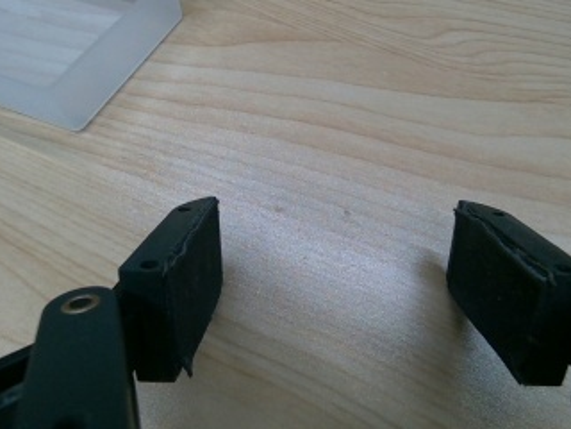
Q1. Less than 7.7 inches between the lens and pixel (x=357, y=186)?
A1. Yes.

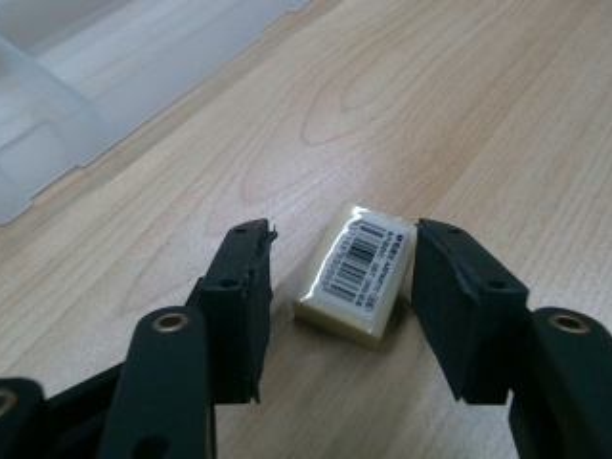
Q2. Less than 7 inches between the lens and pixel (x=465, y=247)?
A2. Yes.

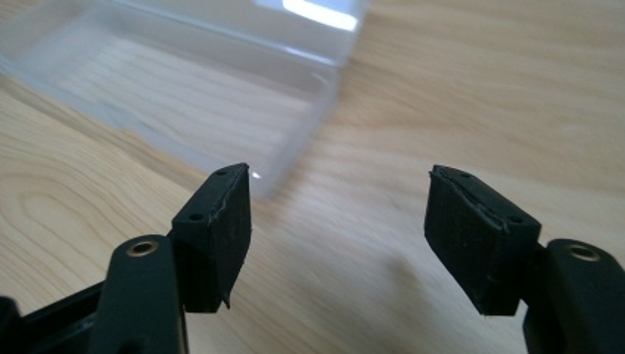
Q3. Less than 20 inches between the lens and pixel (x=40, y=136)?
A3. Yes.

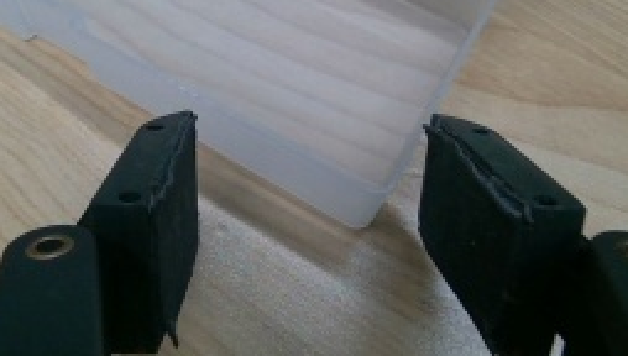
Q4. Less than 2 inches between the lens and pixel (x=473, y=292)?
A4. No.

